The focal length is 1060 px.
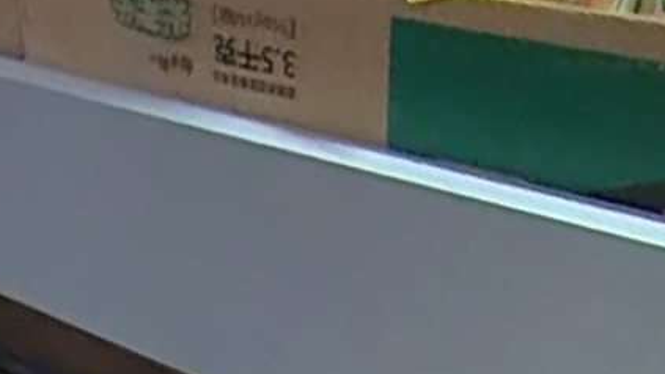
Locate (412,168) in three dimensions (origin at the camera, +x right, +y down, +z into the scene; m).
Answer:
(0.034, -0.008, 0.448)

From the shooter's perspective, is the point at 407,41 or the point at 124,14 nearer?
the point at 407,41

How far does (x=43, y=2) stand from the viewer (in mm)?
596

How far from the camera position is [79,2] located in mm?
580

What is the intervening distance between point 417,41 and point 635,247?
0.14m

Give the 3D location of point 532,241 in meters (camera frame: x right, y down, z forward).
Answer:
(0.080, 0.022, 0.425)

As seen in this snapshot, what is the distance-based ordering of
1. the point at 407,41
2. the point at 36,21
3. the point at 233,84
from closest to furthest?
1. the point at 407,41
2. the point at 233,84
3. the point at 36,21

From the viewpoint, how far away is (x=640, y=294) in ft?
1.35

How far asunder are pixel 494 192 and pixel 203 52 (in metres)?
0.18

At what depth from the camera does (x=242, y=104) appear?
1.739ft

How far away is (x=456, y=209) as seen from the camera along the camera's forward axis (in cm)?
43.8

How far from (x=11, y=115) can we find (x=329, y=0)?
0.28 metres

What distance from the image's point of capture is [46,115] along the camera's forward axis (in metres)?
0.66

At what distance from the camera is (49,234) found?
68.8 cm

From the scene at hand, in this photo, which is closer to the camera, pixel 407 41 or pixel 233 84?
pixel 407 41

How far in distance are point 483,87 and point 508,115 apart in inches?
0.65

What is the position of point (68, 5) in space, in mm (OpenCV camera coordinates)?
(-145, -100, 585)

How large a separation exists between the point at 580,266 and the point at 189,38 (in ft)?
0.77

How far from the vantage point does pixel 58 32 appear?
1.941 feet

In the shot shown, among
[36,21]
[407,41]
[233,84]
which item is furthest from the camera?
[36,21]

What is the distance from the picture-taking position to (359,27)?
0.48 meters

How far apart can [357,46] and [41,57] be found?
0.746 feet
